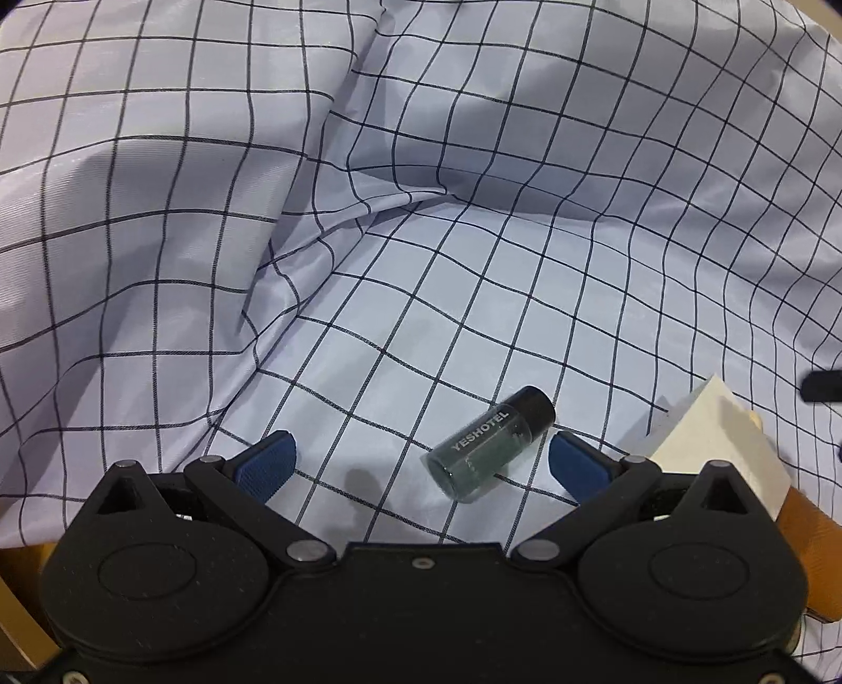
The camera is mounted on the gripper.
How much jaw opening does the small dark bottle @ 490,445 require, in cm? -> ~2.7cm
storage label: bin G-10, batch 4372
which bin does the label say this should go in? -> it should go in bin G-10.
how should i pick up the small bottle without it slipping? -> close the pads gently on both sides of its body and lift slowly, since it's smooth and could roll.
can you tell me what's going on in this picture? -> a black gripper with blue pads is open around a small clear bottle with a black cap, lying on a rumpled white cloth with dark grid lines. off to the right there's a cream-coloured item and something orange-brown, partly hidden by the gripper.
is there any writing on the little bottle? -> yes, there is
